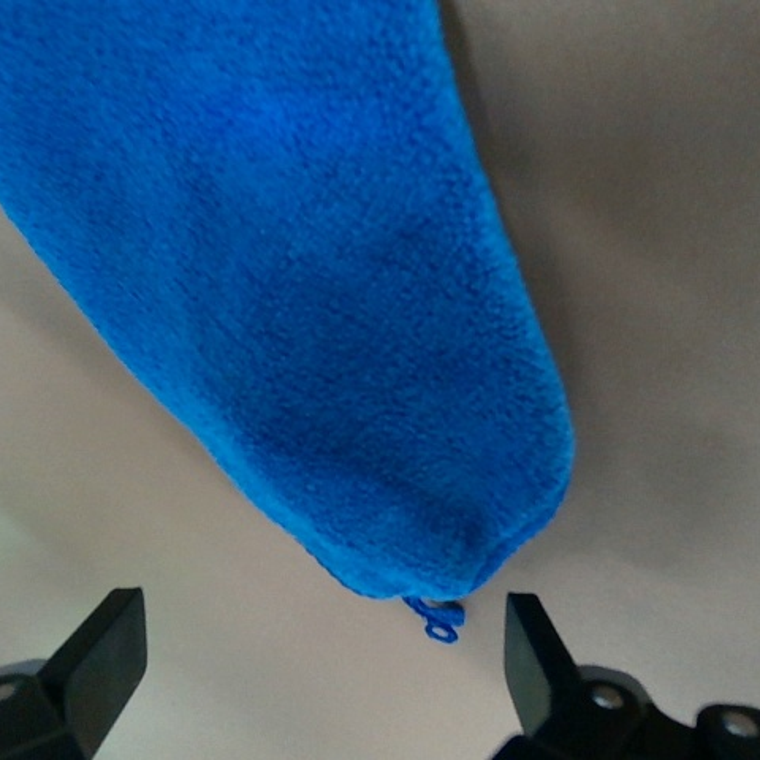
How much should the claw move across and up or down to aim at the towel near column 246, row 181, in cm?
Left by 1.5 centimeters, up by 10.4 centimeters

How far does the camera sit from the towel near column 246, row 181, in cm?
Roughly 12.3 centimeters

